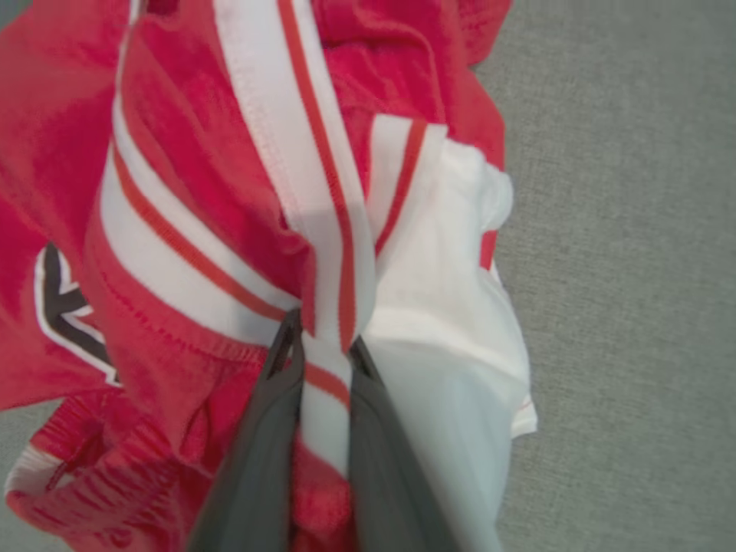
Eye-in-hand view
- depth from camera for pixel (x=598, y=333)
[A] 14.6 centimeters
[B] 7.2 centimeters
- [A] 14.6 centimeters
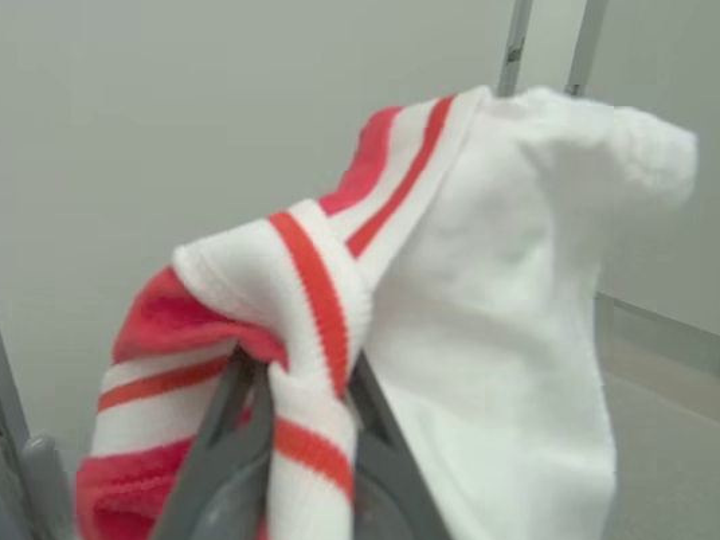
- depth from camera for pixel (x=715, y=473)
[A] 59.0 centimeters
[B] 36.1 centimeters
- [A] 59.0 centimeters
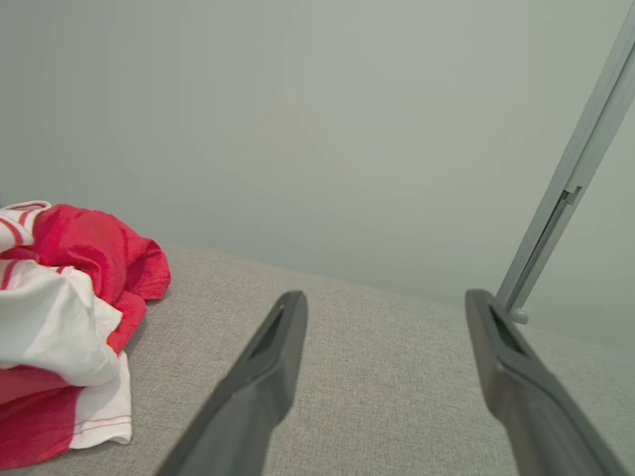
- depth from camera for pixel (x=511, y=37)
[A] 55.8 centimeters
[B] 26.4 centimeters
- [A] 55.8 centimeters
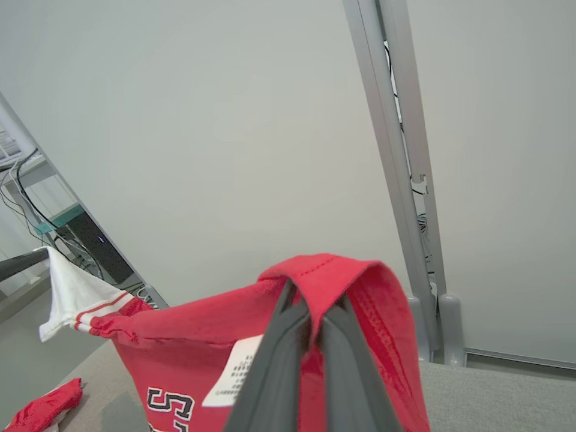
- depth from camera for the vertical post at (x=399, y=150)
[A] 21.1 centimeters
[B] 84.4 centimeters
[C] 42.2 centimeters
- [C] 42.2 centimeters
